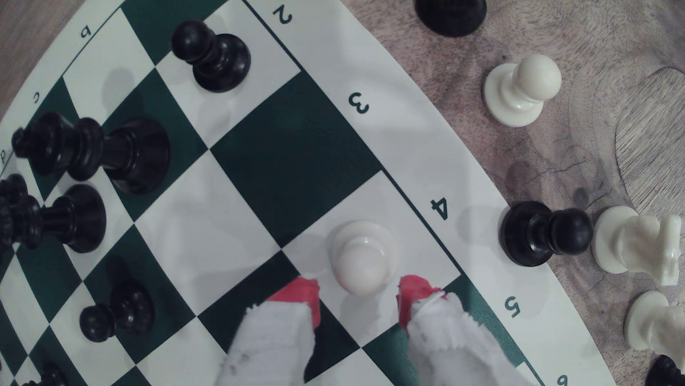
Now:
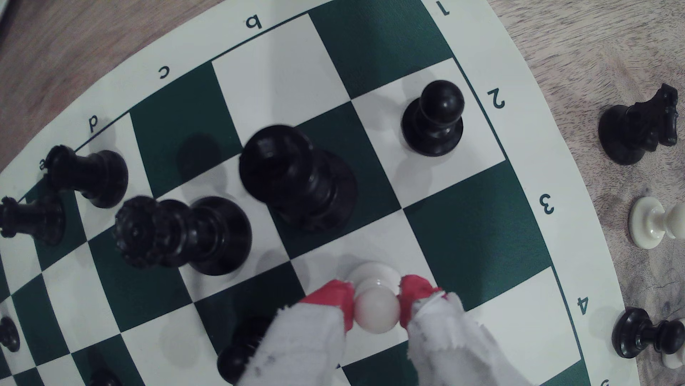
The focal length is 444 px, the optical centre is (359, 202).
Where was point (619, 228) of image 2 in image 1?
[470, 109]
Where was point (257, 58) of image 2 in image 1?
[88, 60]
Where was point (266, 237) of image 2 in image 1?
[113, 209]
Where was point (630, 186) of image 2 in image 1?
[476, 57]
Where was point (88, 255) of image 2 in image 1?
[17, 266]
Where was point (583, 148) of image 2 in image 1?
[397, 33]
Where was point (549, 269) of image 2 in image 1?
[382, 175]
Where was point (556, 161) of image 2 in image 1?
[362, 55]
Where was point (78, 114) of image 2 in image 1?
out of view
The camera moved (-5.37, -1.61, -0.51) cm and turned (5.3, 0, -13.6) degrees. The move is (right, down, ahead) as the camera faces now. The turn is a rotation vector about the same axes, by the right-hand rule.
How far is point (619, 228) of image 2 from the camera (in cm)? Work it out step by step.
Same point in image 1: (470, 109)
Lens distortion: too large to triangulate
Depth ~ 12.7 cm
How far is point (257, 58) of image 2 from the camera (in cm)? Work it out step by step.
Same point in image 1: (88, 60)
Lens distortion: too large to triangulate
Depth ~ 13.6 cm
